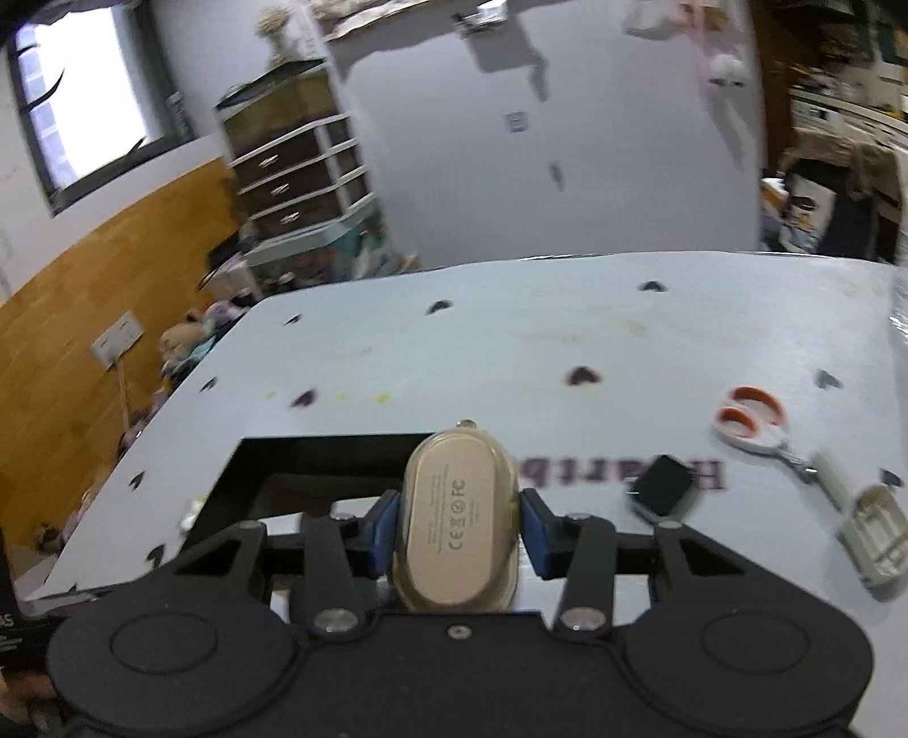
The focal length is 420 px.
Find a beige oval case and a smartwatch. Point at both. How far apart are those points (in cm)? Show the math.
Beige oval case: at (454, 517), depth ≈ 12.4 cm
Smartwatch: at (661, 486), depth ≈ 24.6 cm
Offset across the image ≈ 13.2 cm
Depth offset = 24.6 - 12.4 = 12.2 cm
Straight-line distance = √(offset across the image² + depth offset²) = √(13.2² + 12.2²) = 18.0 cm
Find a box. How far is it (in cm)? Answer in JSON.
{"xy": [318, 460], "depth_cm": 29.9}
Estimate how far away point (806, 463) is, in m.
0.224
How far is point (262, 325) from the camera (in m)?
0.642
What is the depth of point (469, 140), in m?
1.025
